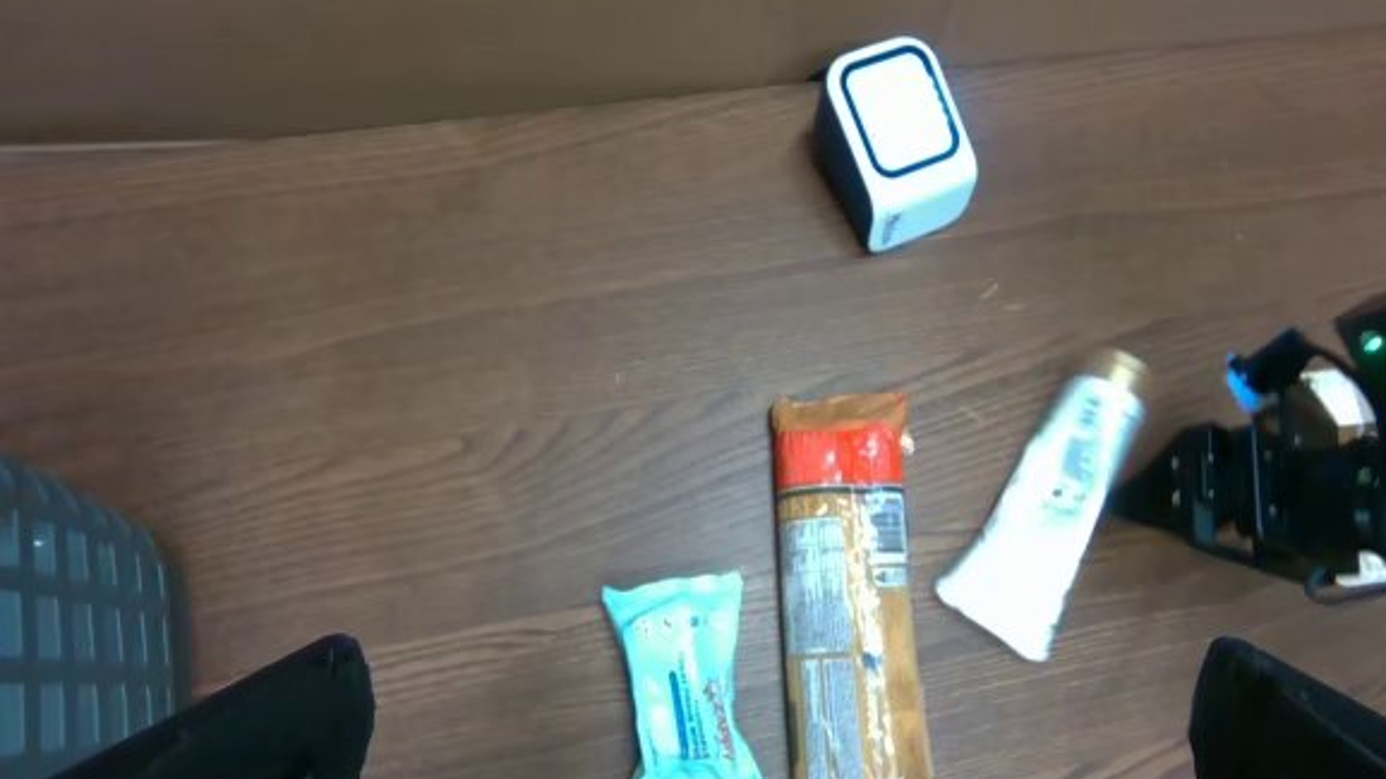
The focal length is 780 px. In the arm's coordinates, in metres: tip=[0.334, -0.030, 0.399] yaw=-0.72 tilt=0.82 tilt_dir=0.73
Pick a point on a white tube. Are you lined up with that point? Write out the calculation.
White tube: at (1003, 586)
Going straight down, the gripper lands at: (681, 693)
Error right in the picture ≈ 0.202 m
Error up in the picture ≈ 0.067 m
Picture right, in the arm's axes = (cos(yaw), sin(yaw)) = (cos(-0.72), sin(-0.72)) = (0.752, -0.659)
Picture up, in the arm's axes = (-sin(yaw), cos(yaw)) = (0.659, 0.752)
Move = error right × picture right + error up × picture up = 0.202 × (0.752, -0.659) + 0.067 × (0.659, 0.752) = (0.196, -0.083) m
Target = tip + move = (0.334, -0.030) + (0.196, -0.083) = (0.530, -0.113) m
Distance to move = √(0.196² + (-0.083)²) = 0.213 m
Lined up (within 0.02 m)? 0.213 ≥ 0.02, so no
